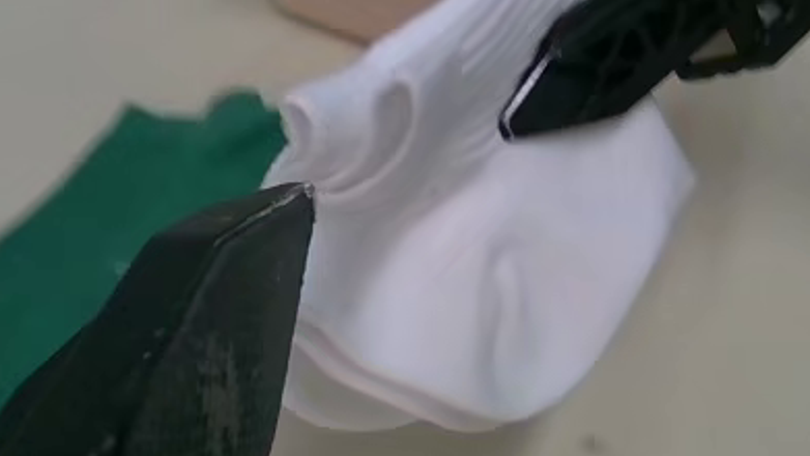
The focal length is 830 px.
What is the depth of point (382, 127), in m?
0.161
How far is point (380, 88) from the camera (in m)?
0.159
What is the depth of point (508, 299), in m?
0.175
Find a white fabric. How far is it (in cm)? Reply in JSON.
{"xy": [479, 264], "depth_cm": 17.5}
